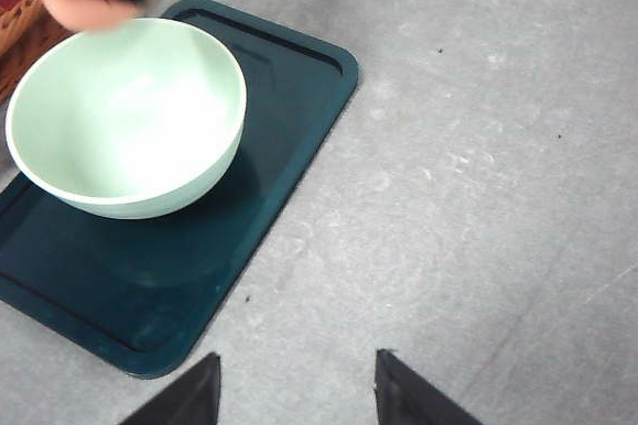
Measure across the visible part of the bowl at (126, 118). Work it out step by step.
Actual size: about 12.9 cm
Edges: (7, 118), (244, 118)
Size in the image = 244 - 7 = 237 px
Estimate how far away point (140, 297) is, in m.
0.294
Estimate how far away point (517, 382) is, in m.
0.272
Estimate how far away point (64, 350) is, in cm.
28.4
